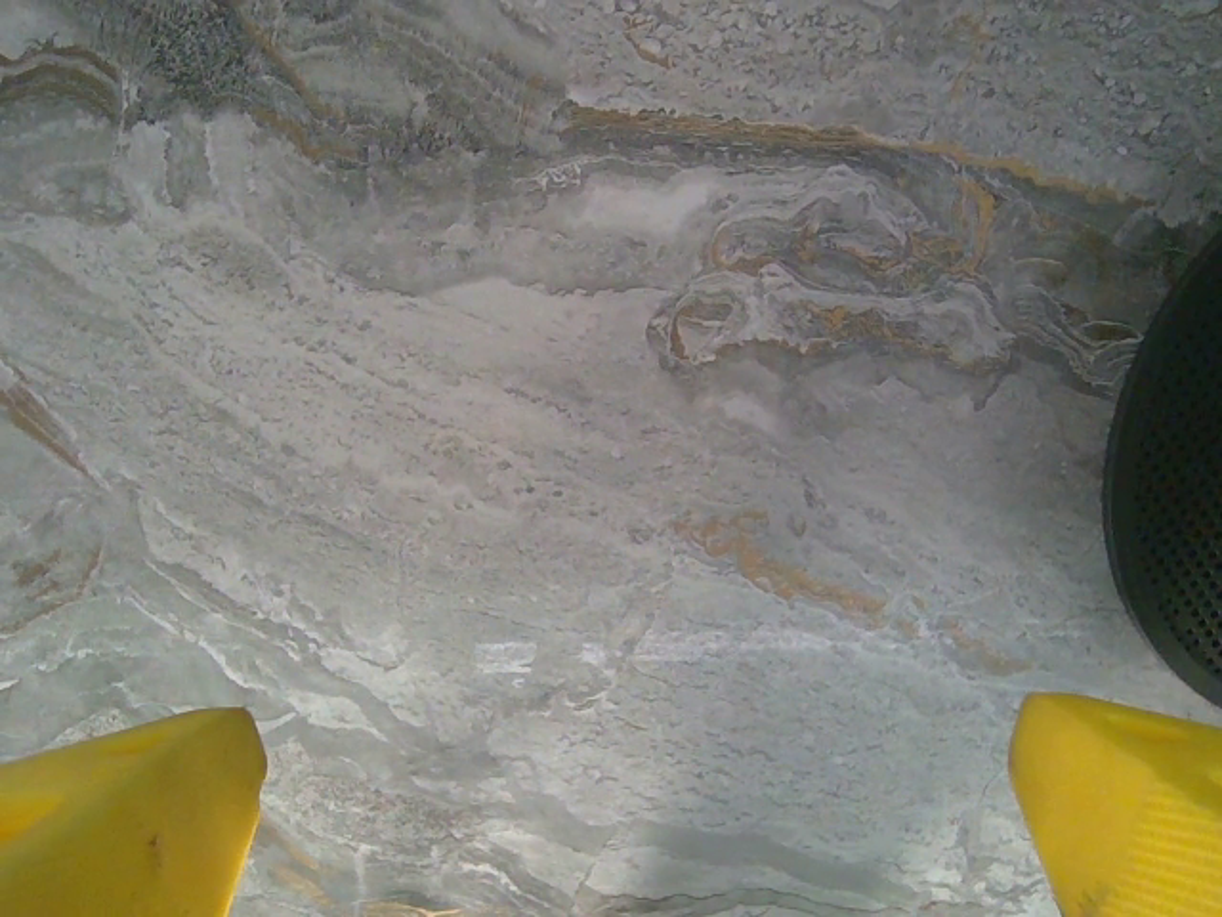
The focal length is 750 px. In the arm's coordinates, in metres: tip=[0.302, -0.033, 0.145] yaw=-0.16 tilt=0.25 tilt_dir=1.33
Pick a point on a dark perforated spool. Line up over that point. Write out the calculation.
Dark perforated spool: pixel (1165, 447)
Going straight down, the gripper lands at: (621, 488)
Offset right in the image ≈ 0.161 m
Offset up in the image ≈ 0.011 m
Image right, in the arm's axes = (cos(yaw), sin(yaw)) = (cos(-0.16), sin(-0.16)) = (0.987, -0.159)
Image up, in the arm's axes = (-sin(yaw), cos(yaw)) = (0.159, 0.987)
Move = offset right × image right + offset up × image up = 0.161 × (0.987, -0.159) + 0.011 × (0.159, 0.987) = (0.161, -0.015) m
New position = tip + move = (0.302, -0.033) + (0.161, -0.015) = (0.463, -0.048) m
Distance to move = √(0.161² + (-0.015)²) = 0.162 m
Lined up before moving (within 0.02 m)? 0.162 ≥ 0.02, so no
